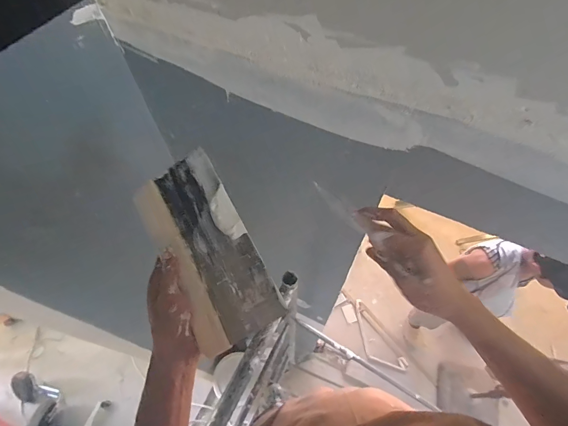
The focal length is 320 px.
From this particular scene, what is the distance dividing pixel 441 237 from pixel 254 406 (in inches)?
47.09

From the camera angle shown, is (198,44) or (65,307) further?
(65,307)

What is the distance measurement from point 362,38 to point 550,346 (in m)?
2.725

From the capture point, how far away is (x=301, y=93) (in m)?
0.500

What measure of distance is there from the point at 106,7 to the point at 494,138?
646 mm

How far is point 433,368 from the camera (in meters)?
2.094

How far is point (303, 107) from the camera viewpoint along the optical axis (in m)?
0.521

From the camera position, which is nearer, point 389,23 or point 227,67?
point 389,23

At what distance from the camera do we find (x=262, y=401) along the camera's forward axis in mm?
1363

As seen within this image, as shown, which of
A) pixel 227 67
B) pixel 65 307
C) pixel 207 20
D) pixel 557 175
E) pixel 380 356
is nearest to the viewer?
pixel 557 175

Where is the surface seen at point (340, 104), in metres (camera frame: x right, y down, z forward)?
(0.085, -0.164, 0.486)

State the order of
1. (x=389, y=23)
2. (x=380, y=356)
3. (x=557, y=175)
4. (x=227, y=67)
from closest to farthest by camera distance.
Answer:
(x=389, y=23) < (x=557, y=175) < (x=227, y=67) < (x=380, y=356)

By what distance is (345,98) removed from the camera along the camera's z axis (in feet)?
1.553

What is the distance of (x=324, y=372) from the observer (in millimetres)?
2217

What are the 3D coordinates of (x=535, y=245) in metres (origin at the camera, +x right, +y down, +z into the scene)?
(0.403, 0.051, 0.514)

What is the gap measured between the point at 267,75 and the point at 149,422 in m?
0.496

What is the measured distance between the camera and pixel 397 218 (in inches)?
16.70

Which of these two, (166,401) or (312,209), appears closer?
(166,401)

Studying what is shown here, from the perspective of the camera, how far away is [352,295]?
2356 millimetres

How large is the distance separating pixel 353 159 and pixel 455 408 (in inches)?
75.34

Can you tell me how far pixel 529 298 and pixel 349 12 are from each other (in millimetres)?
2535

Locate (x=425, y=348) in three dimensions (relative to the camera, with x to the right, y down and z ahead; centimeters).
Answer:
(93.4, 89.6, 212.0)

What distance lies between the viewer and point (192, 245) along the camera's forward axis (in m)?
0.424
